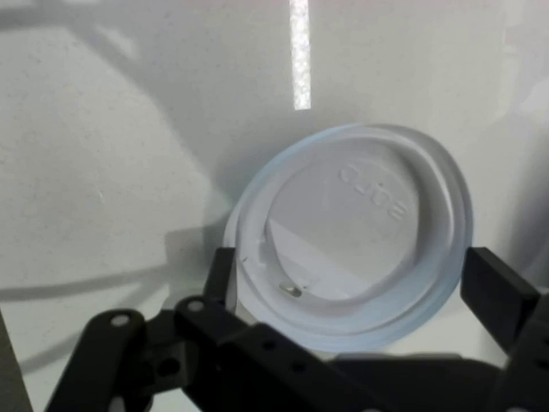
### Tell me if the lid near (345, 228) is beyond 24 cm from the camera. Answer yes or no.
no

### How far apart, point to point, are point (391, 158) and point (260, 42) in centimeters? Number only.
7.2

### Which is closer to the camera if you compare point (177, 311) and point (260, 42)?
point (177, 311)

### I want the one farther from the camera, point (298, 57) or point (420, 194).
point (420, 194)

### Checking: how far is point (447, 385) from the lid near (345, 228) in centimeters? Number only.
9.8

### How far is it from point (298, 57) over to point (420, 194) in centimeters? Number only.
8.0

